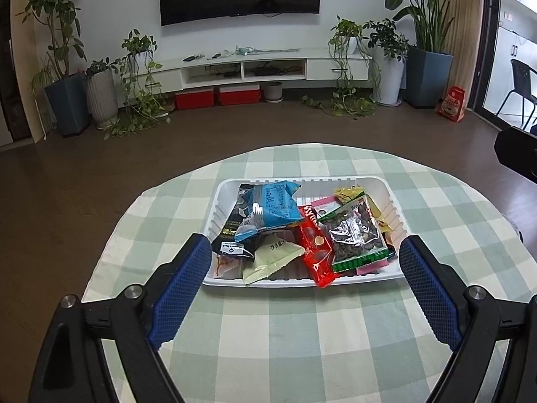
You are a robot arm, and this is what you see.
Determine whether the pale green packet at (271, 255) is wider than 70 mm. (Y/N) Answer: N
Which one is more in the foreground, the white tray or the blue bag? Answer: blue bag
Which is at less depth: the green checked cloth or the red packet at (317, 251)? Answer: green checked cloth
